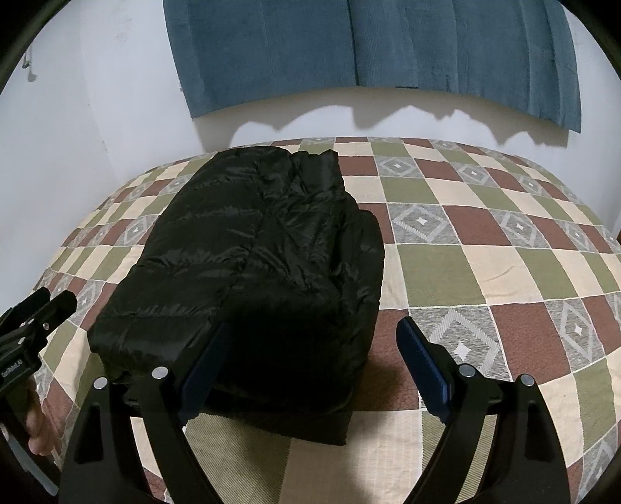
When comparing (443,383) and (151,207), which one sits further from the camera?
(151,207)

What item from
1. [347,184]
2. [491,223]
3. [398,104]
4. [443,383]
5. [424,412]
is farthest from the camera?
[398,104]

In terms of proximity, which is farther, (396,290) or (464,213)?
(464,213)

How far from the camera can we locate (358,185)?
0.458 meters

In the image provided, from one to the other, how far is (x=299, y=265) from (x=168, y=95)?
3.007 ft

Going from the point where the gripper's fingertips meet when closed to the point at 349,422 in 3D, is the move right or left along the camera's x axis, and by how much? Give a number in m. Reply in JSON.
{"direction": "right", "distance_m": 0.029}

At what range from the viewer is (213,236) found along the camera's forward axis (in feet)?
0.708

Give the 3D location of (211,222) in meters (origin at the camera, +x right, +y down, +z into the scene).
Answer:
(-0.105, -0.038, 0.230)

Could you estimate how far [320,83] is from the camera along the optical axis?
1.821 ft

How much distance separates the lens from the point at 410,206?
15.41 inches

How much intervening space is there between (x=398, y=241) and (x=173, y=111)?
35.89 inches

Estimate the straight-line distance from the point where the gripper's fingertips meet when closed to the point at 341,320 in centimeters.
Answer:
6.5

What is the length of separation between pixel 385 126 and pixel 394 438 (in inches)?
32.44

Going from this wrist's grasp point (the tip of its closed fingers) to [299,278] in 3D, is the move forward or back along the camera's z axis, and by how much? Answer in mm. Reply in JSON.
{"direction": "forward", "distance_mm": 71}

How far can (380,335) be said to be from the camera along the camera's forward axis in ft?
0.752

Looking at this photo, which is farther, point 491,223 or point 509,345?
point 491,223

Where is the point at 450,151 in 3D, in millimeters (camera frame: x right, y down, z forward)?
(407, -319, 574)

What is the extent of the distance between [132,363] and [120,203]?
773 millimetres

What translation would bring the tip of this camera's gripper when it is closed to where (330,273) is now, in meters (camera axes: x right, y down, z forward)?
(0.015, -0.023, 0.093)

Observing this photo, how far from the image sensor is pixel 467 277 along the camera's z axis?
0.270m

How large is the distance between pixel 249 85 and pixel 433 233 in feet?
2.060

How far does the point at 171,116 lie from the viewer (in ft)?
2.235

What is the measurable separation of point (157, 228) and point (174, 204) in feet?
0.133

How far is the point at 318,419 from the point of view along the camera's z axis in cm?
15.8

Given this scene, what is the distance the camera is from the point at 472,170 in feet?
1.582

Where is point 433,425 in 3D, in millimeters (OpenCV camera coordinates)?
(105, 145, 151)

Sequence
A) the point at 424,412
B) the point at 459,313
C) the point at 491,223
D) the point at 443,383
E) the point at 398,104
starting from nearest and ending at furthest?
1. the point at 443,383
2. the point at 424,412
3. the point at 459,313
4. the point at 491,223
5. the point at 398,104
